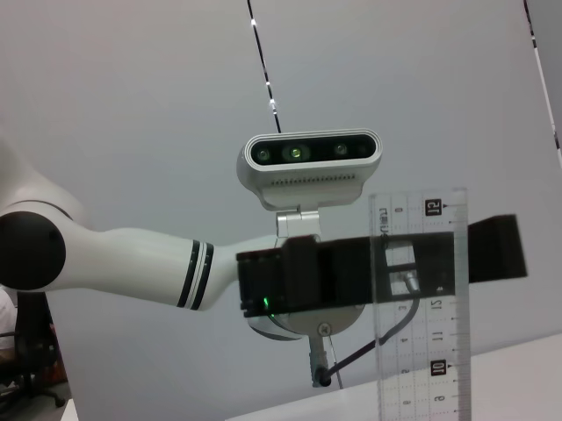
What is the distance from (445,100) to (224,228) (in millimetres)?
383

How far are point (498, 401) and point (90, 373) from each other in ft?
1.839

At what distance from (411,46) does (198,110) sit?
33.1cm

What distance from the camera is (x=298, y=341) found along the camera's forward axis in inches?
31.53

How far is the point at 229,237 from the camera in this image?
79.4cm

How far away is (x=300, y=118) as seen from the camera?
0.797 meters

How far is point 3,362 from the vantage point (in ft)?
10.238

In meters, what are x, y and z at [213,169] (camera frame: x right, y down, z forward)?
(-0.108, -0.063, 0.791)

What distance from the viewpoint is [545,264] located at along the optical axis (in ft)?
2.663

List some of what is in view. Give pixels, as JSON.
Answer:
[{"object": "ruler", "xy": [421, 352]}]

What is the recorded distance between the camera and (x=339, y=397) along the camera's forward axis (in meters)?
0.755

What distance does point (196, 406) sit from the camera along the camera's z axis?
0.795 meters

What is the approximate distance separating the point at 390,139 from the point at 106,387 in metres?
0.559

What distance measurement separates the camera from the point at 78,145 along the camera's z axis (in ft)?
2.564

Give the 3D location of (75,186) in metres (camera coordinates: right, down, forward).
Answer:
(-0.306, -0.037, 0.779)
